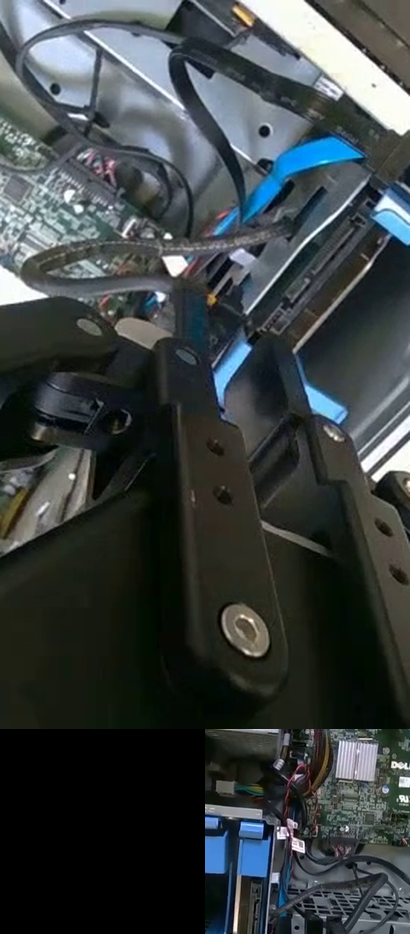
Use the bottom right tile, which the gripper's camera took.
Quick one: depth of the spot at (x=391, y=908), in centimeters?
33.2 centimeters
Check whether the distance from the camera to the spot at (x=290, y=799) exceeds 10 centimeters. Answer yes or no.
yes
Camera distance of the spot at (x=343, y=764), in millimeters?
344 millimeters
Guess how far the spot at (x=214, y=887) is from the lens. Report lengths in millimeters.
337 millimeters
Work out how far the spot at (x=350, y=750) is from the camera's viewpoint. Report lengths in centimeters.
34.3 centimeters
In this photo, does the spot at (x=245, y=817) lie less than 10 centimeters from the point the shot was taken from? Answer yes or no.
no
